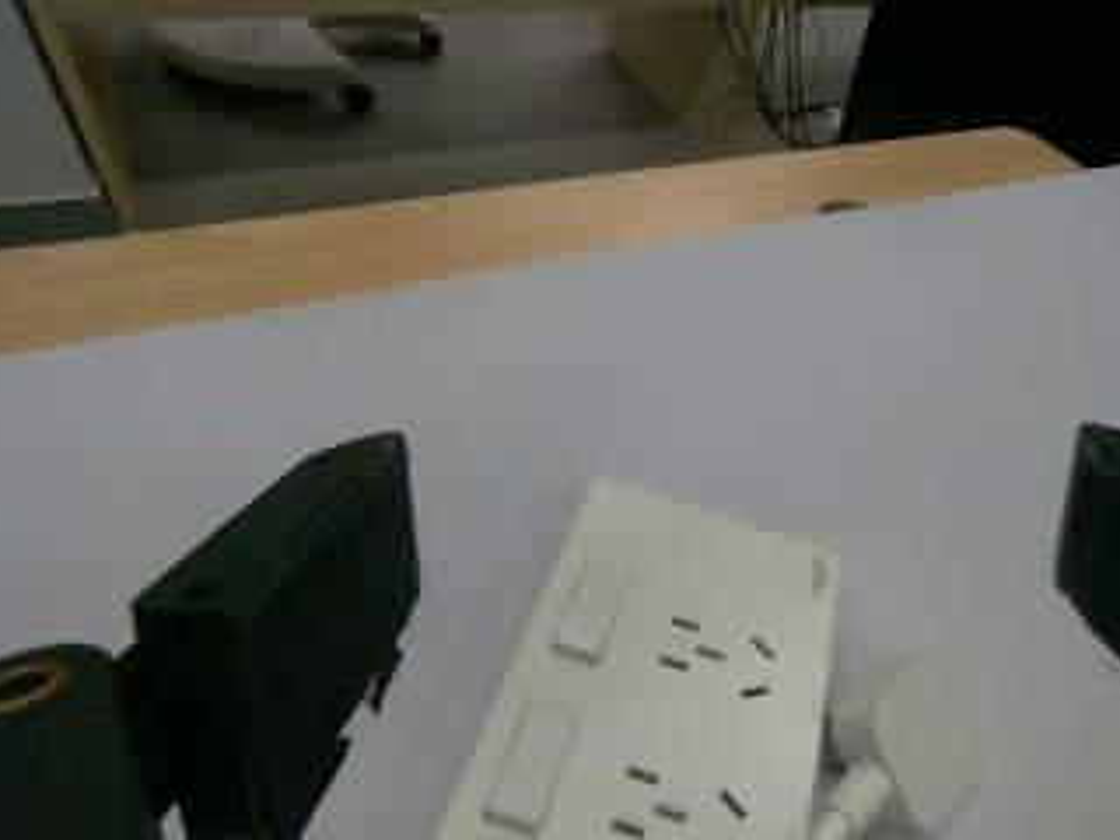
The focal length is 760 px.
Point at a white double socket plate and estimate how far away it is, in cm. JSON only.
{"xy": [663, 684], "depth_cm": 20.6}
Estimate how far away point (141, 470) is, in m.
0.254
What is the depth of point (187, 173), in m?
1.405
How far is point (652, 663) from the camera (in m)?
0.210
